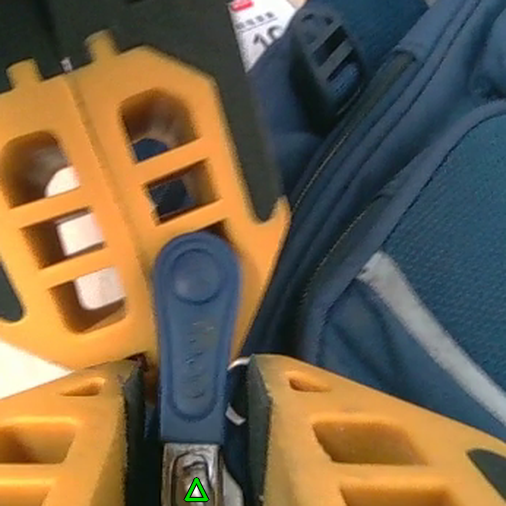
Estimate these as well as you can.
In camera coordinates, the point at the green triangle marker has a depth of 0.082 meters.
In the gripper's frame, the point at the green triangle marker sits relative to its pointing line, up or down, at 0.005 meters down.
